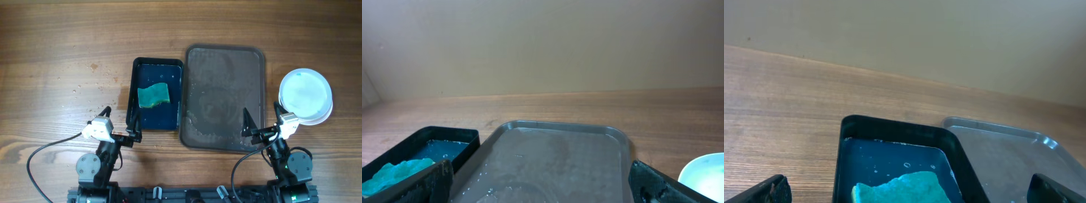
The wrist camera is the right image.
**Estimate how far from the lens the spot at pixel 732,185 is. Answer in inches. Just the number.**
10.1

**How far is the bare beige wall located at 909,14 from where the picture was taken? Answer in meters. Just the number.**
0.566

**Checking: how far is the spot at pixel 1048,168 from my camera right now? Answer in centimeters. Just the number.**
46.1

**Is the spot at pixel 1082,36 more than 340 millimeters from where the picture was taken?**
Yes.

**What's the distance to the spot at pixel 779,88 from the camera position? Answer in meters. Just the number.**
0.438

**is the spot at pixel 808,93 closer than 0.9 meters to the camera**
Yes.

